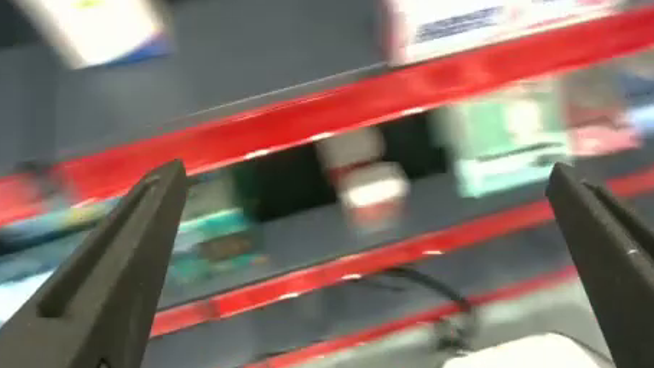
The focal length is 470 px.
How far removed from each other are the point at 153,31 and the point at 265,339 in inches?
32.62

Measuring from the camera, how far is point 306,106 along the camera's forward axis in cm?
36.7

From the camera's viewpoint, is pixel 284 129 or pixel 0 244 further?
pixel 0 244

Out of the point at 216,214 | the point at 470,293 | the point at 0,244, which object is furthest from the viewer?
the point at 470,293

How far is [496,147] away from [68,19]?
589mm

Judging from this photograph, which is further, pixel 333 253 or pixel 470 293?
pixel 470 293

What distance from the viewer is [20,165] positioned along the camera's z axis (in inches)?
14.23

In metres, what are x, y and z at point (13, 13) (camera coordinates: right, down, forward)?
(-0.290, -0.157, 0.450)

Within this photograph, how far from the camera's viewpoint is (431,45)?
0.359 meters

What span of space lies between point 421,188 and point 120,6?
54.1 cm

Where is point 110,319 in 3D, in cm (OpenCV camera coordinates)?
(-3.8, 2.4, 8.4)

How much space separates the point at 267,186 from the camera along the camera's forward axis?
0.790m

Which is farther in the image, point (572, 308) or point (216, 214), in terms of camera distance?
point (572, 308)

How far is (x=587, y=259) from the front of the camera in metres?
0.108

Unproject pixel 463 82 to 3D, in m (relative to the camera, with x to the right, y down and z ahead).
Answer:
(0.108, -0.079, 0.378)

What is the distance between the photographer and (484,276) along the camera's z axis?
43.40 inches

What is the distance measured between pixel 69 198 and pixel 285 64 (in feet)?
0.667

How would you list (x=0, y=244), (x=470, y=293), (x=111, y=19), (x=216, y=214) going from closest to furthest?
(x=111, y=19)
(x=216, y=214)
(x=0, y=244)
(x=470, y=293)

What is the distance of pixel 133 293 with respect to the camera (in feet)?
0.312

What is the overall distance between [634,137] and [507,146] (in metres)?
0.225

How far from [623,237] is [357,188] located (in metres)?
0.600

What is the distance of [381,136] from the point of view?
79.8cm

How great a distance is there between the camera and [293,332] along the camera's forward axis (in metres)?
1.066
